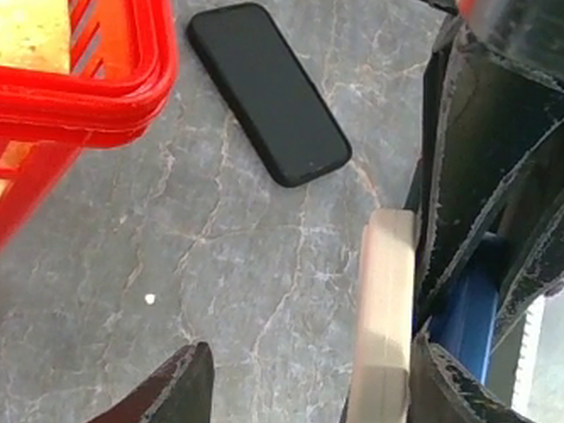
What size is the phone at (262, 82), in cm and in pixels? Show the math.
Actual size ≈ 15.4 cm
Edge pixels: (217, 9), (321, 176)
Size in pixels = sqrt((321 - 217)^2 + (176 - 9)^2) = 197 px
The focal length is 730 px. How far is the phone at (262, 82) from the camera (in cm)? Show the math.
Depth = focal length * actual size / size in pixels = 730 * 15.4 / 197 = 57.1 cm
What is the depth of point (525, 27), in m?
0.060
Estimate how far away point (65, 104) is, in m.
0.214
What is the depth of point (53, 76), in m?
0.213
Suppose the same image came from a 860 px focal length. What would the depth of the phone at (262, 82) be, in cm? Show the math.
Depth = focal length * actual size / size in pixels = 860 * 15.4 / 197 = 67.2 cm
